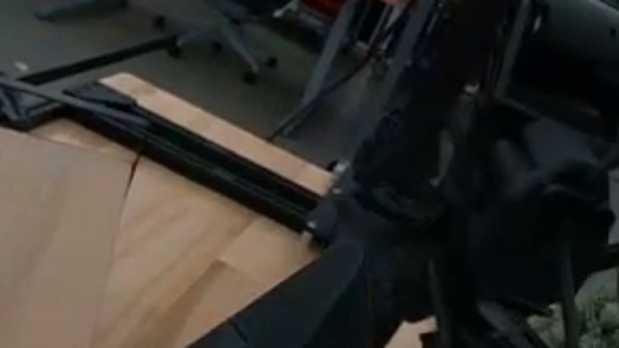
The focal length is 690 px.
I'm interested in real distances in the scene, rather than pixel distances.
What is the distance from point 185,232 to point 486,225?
46.0 cm

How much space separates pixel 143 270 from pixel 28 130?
243mm

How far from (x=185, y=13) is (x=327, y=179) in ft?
12.055

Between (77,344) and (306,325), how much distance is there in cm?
29.9

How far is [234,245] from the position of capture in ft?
2.467

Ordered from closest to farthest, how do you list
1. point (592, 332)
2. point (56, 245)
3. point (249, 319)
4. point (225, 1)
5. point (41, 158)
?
point (249, 319) < point (56, 245) < point (41, 158) < point (592, 332) < point (225, 1)

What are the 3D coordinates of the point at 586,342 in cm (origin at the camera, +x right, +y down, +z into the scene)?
(26.9, 16.6, 63.6)

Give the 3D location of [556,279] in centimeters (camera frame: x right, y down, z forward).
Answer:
(11.9, 5.1, 31.9)

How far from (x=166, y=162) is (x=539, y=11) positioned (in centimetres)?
57.8

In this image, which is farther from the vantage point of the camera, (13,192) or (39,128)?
(39,128)

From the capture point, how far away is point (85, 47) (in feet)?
11.279

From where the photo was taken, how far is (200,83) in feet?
11.438

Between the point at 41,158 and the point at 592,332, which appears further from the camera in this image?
the point at 592,332

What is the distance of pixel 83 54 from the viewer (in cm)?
338.0

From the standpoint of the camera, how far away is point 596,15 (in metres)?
0.349

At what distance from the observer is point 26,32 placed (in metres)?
3.326

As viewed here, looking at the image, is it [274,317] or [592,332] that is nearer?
[274,317]

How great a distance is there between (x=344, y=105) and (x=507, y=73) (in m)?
3.548

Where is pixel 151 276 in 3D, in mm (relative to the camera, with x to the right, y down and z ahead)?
(-137, 92, 657)

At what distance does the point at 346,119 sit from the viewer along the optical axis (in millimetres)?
3751

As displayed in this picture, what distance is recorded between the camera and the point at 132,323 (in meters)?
0.594

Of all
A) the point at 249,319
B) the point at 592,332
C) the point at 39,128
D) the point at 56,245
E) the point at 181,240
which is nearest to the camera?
the point at 249,319

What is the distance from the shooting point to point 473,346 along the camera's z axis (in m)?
0.376
